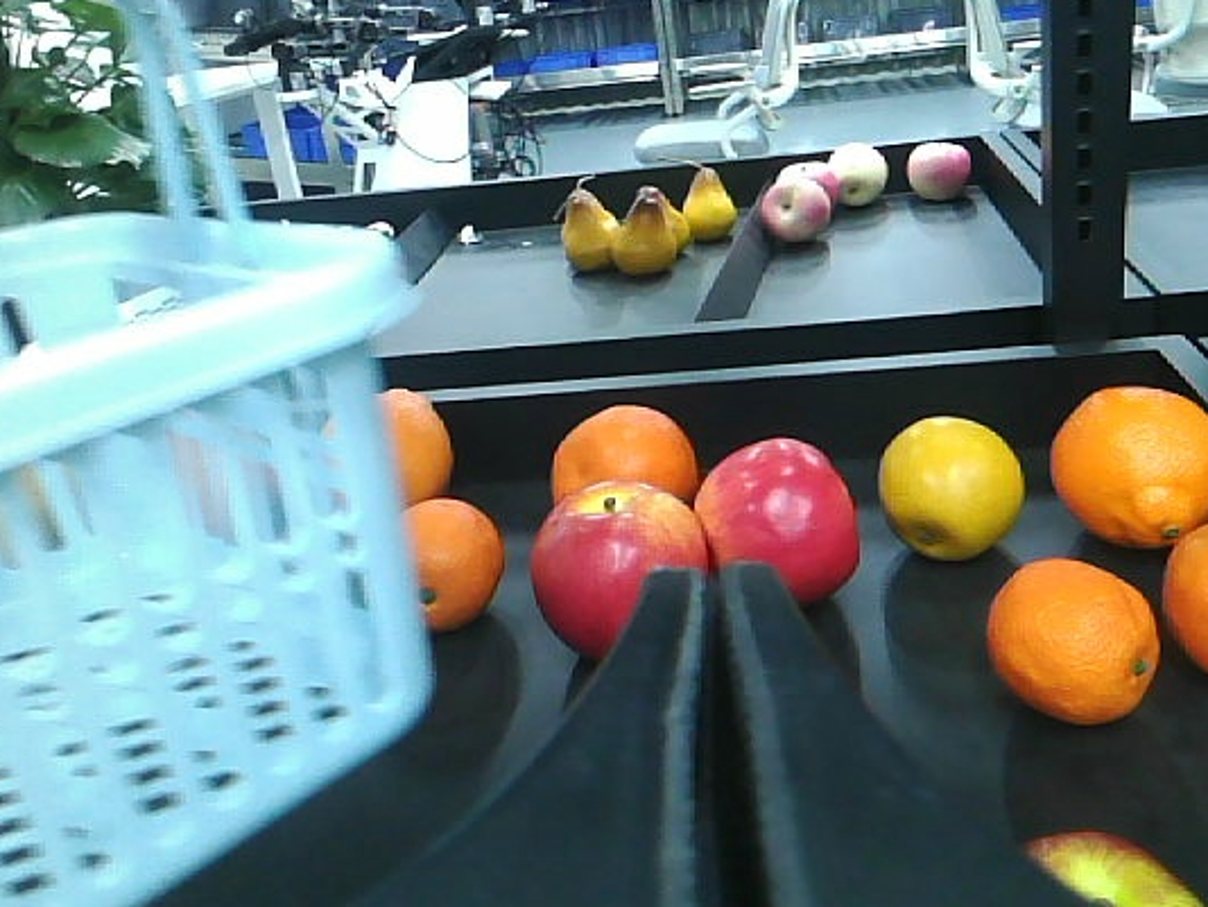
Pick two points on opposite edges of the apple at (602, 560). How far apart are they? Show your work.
Actual span ≈ 9.5 cm
Edge pixels: (541, 612), (678, 497)
Apparent span = sqrt((678 - 541)^2 + (612 - 497)^2) = 179 px
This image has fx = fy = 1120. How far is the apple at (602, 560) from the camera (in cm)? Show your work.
Distance = focal length * actual span / apparent span = 1120 * 9.5 / 179 = 59.4 cm
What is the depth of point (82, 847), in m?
0.320
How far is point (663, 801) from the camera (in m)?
0.074
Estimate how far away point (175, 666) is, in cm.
31.8
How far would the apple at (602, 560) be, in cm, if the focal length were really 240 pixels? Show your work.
Distance = focal length * actual span / apparent span = 240 * 9.5 / 179 = 12.7 cm
